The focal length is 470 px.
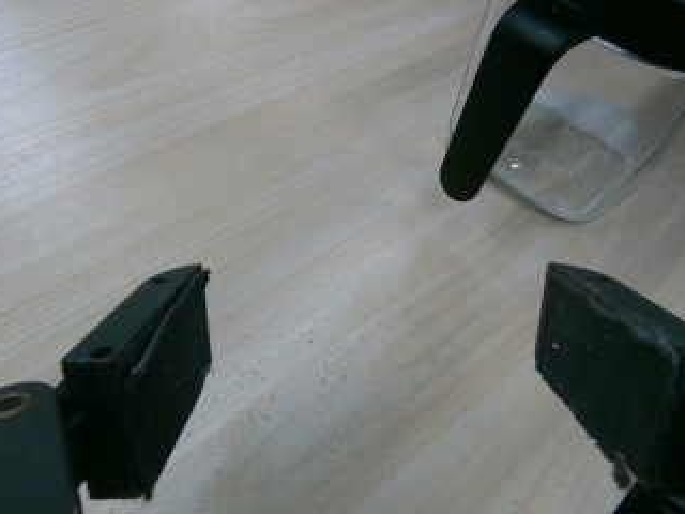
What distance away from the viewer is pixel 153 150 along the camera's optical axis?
179mm

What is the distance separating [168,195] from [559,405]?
14.5 cm

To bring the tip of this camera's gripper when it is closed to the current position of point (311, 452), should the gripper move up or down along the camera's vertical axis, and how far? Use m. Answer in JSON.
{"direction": "down", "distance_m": 0.043}

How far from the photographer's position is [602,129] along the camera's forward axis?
0.467 ft

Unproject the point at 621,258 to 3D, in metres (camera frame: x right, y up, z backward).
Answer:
(0.102, 0.000, -0.169)

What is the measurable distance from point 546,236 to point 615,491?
0.086 meters

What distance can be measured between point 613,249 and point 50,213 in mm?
201

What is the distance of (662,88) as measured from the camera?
0.417 feet

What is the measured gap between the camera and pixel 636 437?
0.073 meters

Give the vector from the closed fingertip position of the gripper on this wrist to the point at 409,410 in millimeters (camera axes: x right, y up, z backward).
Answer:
(10, -35, -16)

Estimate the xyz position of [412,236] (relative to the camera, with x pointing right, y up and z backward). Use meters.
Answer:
(0.025, 0.007, -0.166)

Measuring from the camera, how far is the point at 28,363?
0.418 feet

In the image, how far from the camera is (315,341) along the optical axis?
0.456 feet

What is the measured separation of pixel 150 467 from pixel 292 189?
0.393ft

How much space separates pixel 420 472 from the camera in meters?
0.120

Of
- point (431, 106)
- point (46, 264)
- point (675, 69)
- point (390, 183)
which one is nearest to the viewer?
point (675, 69)

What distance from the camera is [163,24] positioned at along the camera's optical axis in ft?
0.760

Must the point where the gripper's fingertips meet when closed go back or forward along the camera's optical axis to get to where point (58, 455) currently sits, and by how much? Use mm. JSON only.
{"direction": "back", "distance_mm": 62}

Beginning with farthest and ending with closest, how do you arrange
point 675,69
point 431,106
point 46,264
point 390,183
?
point 431,106, point 390,183, point 46,264, point 675,69

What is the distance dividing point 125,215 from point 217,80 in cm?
8.4

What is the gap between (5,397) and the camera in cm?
6.1

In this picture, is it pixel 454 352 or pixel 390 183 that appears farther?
pixel 390 183

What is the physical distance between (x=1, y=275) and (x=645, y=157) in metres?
0.208

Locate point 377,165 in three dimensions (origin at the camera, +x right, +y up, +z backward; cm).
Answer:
(1.4, 3.6, -18.6)

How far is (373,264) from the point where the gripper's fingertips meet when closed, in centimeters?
4.4

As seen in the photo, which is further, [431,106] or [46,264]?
[431,106]

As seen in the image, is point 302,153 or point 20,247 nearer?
point 20,247
